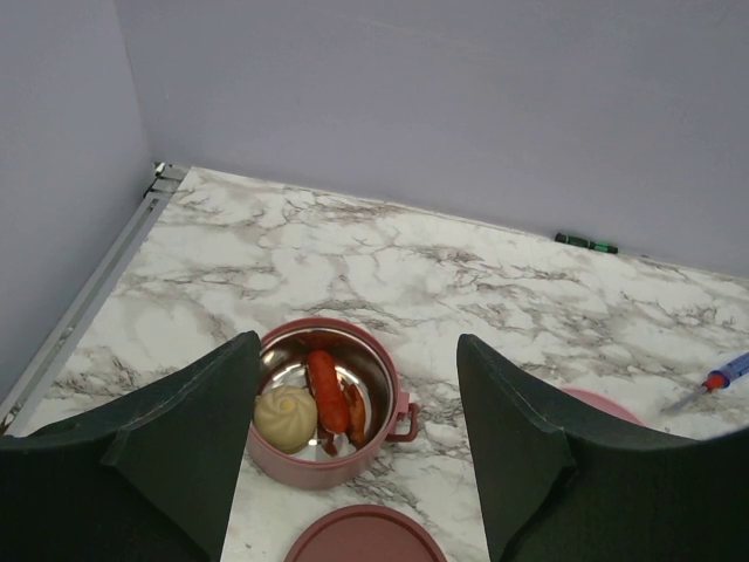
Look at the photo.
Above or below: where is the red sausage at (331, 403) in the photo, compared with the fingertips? below
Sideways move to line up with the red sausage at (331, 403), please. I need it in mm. left 37 mm
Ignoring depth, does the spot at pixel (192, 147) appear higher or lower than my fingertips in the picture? higher
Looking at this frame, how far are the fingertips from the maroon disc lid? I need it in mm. 309 mm
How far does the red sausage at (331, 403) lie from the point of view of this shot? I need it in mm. 429 mm
